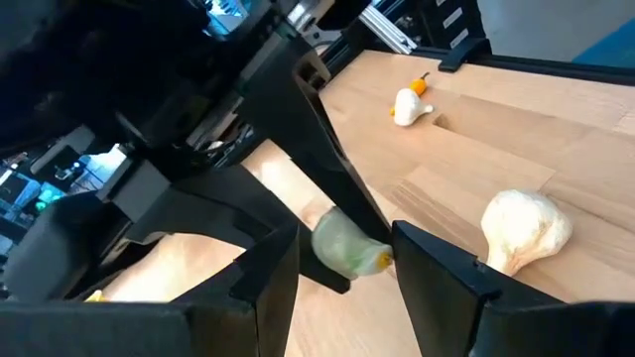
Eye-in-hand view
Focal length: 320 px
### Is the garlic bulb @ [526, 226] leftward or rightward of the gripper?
Right.

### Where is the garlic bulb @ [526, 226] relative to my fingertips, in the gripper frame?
Right: 10.6 cm, then down: 3.0 cm, then forward: 6.4 cm.

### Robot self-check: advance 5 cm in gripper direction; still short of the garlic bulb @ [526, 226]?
Yes.

